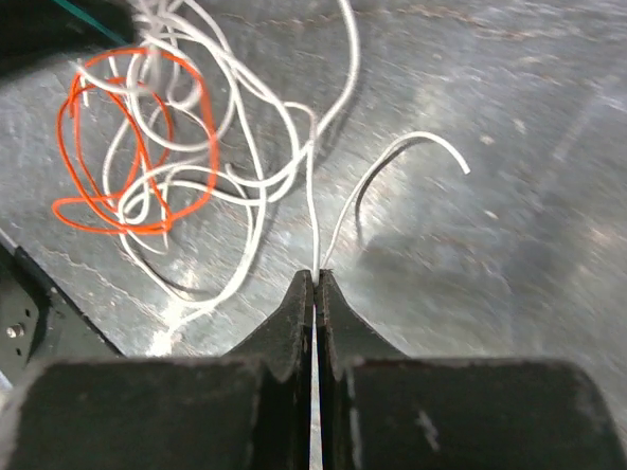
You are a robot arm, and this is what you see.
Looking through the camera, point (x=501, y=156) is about 13.9 cm away.
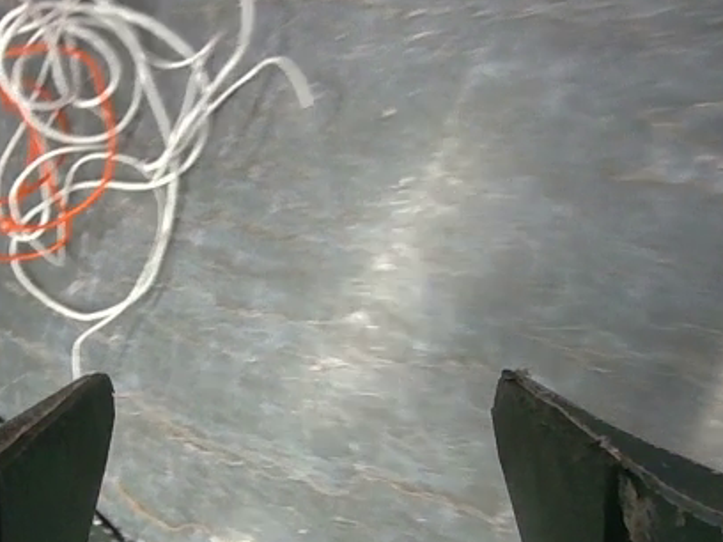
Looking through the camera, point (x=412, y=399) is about 24.8 cm away.
